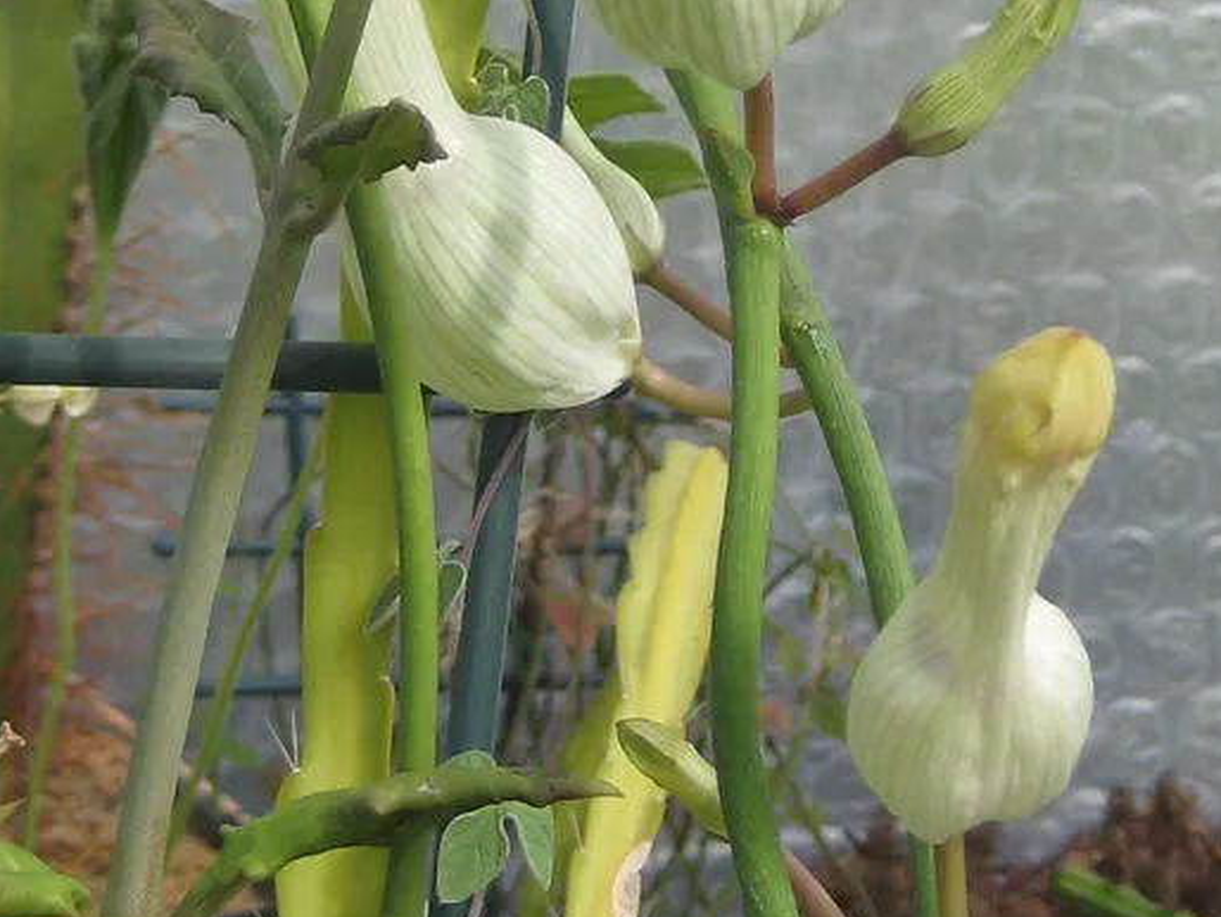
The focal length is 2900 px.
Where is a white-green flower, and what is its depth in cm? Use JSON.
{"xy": [987, 616], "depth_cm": 21.6}
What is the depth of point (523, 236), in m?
0.227
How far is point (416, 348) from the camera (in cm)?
23.1
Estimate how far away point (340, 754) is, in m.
0.274
